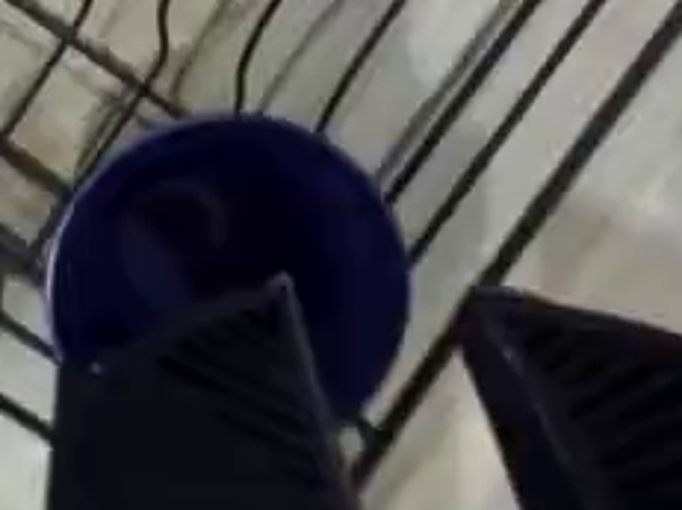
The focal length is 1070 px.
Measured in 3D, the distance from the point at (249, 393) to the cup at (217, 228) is 0.107 meters.
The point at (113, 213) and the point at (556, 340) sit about 0.112 meters from each other.
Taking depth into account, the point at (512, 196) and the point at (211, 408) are 0.228 meters apart.
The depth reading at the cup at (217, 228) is 0.259 meters.
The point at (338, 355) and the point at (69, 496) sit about 0.118 meters from each other.
